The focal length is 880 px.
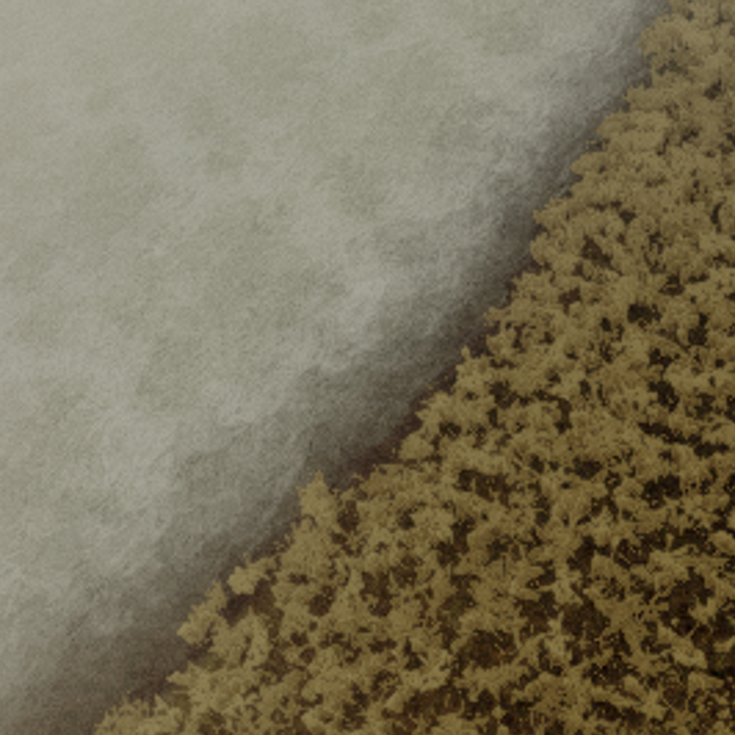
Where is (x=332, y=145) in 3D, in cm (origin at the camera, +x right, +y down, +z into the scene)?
(-74, -473, 1797)

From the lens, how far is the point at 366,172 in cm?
1721

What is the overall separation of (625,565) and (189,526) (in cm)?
614

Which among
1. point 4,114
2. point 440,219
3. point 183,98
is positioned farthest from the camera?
point 4,114

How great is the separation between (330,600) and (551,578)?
2854mm

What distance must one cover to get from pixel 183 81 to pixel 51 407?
9358mm

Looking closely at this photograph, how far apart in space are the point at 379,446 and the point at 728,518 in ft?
15.3

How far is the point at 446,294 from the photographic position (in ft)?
48.3

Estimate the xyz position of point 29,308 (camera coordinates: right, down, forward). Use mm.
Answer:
(-6844, -1288, 17571)

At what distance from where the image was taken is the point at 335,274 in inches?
623

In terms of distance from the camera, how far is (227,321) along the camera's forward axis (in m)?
16.0

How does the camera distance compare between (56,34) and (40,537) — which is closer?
(40,537)

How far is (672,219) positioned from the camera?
44.6ft

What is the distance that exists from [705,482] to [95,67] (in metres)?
18.5

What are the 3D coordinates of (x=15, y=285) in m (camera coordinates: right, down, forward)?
(-7.37, -1.78, 18.08)

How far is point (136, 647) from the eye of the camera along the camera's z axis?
12.8 m

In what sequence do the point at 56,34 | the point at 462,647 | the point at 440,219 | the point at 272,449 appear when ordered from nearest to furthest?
the point at 462,647 → the point at 272,449 → the point at 440,219 → the point at 56,34

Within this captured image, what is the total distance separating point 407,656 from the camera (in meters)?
11.6

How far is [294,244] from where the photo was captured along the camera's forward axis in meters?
16.6

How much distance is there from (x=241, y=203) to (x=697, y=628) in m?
11.1

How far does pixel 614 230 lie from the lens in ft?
46.6

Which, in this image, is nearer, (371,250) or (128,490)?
(128,490)

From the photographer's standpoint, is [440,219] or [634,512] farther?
[440,219]
